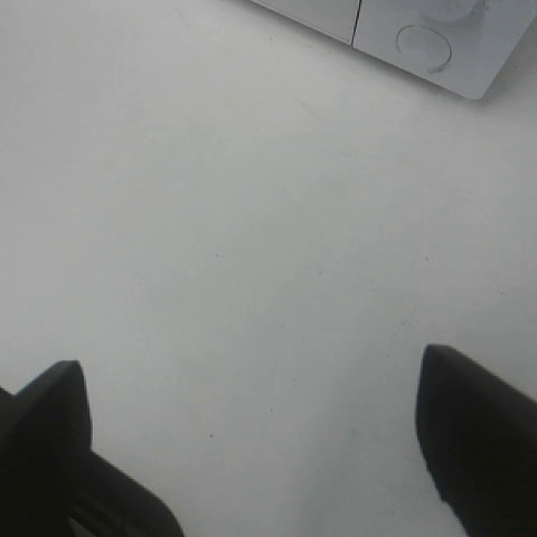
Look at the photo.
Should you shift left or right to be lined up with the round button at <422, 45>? right
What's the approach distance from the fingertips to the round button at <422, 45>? about 0.262 m
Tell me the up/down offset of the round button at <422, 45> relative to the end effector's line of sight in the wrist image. 0.065 m up
